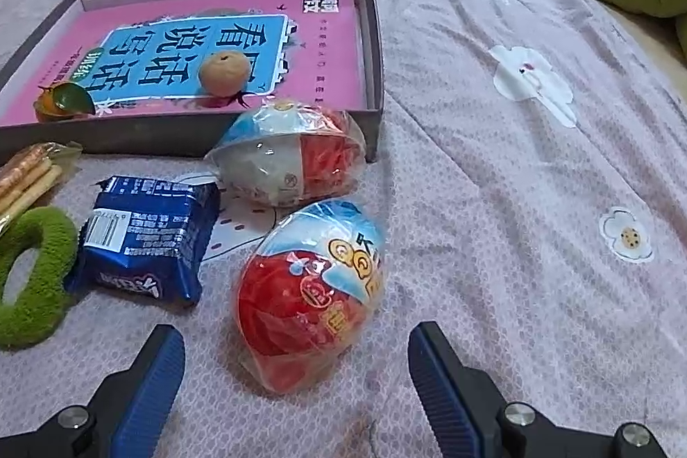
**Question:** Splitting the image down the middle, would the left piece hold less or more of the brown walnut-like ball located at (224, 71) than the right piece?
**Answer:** More

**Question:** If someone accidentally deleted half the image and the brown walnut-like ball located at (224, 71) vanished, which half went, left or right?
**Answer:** Left

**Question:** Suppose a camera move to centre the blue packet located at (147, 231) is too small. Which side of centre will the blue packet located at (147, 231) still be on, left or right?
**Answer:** Left

